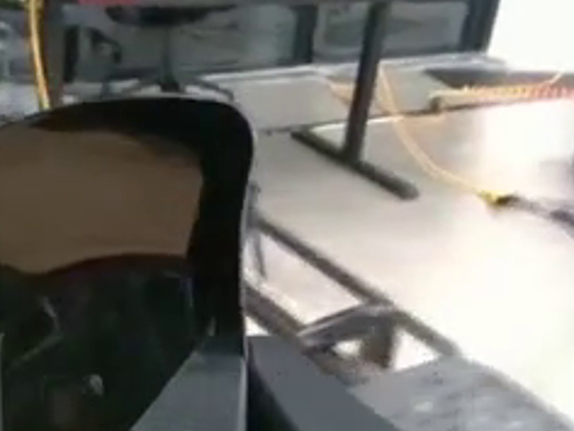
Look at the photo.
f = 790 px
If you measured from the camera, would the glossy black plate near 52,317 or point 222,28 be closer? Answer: glossy black plate near 52,317
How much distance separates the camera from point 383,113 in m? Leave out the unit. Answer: 4.11
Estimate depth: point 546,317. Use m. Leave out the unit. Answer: 2.51
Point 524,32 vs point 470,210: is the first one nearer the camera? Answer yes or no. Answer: No.
